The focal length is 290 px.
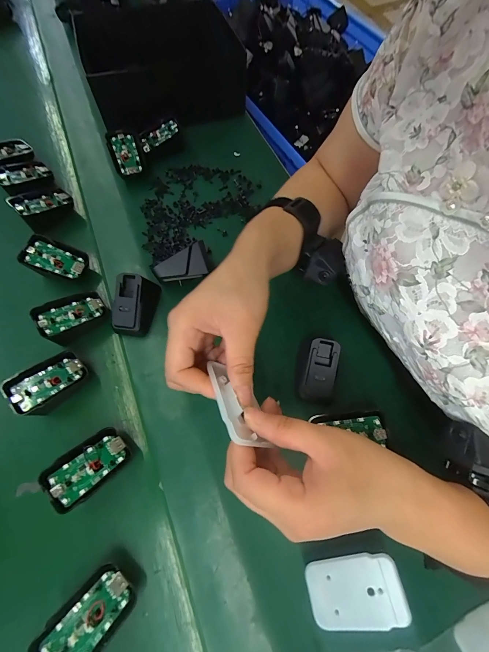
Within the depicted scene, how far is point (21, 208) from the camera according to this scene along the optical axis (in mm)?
367

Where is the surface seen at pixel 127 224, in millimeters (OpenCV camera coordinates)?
(-158, -138, 392)

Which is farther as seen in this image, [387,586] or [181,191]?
[181,191]

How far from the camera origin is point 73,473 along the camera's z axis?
0.261 meters

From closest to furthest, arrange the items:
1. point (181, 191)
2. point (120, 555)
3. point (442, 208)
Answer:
point (442, 208) < point (120, 555) < point (181, 191)

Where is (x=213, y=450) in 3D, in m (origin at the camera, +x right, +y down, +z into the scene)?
(-0.032, 0.127, 0.295)

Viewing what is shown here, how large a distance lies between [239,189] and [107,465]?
38.4 cm

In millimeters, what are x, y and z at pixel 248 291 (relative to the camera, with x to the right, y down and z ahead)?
(3, -26, 212)

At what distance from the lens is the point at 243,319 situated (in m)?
0.211

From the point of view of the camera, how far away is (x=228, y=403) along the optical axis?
0.671ft

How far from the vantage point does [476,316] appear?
0.579ft

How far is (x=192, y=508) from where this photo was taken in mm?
269

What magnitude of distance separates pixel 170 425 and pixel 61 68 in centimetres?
67.4

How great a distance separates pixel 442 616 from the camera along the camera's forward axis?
0.238m

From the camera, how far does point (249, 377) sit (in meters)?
0.209

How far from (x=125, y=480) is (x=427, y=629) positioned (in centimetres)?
28.4

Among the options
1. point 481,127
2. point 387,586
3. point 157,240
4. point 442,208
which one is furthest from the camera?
point 157,240

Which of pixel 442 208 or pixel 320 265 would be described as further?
pixel 320 265

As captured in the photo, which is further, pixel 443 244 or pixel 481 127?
pixel 443 244

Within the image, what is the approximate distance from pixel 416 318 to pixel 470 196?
76 mm

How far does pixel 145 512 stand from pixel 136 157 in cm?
44.8

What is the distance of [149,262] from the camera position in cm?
37.3

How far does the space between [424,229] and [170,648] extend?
375 mm
